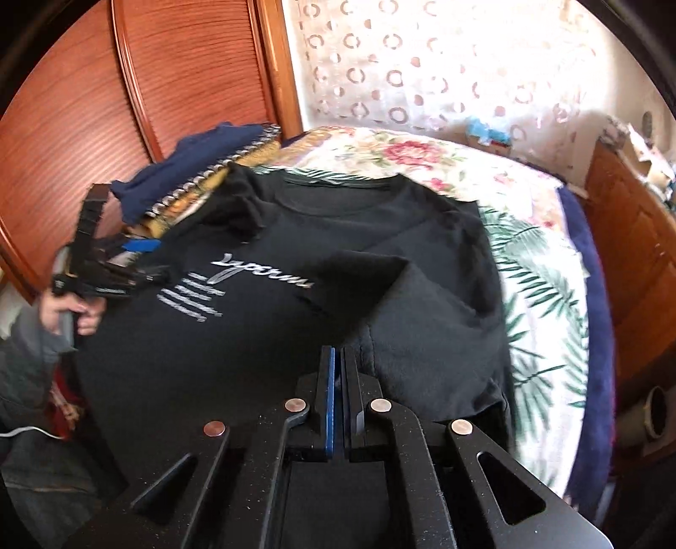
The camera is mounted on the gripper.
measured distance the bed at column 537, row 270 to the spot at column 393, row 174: 78 cm
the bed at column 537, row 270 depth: 23 cm
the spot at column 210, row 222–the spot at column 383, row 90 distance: 188 cm
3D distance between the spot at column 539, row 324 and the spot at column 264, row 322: 25 cm
